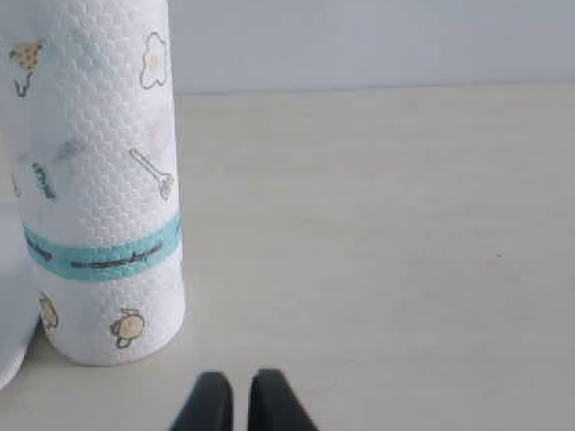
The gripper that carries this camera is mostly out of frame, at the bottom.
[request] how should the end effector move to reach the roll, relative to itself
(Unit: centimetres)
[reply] left by 6.8, up by 0.7, forward by 19.1
